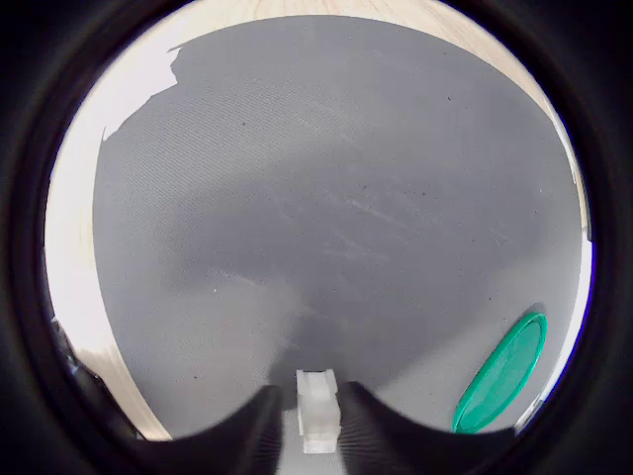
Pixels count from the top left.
Estimate depth: the spot at pixel (336, 332). Answer in centimetres. Leave out the unit.
8.2
Distance of the green lid at (501, 374) from camera < 20 cm? Write 1 for yes and 0 for no.
1
What's the distance between the spot at pixel (237, 188) and the green lid at (501, 374) in centimetres? Leave out the unit.
15.3
From this vantage point, how far off is the spot at pixel (467, 407) in centimetres? Leave out the unit.
9.3
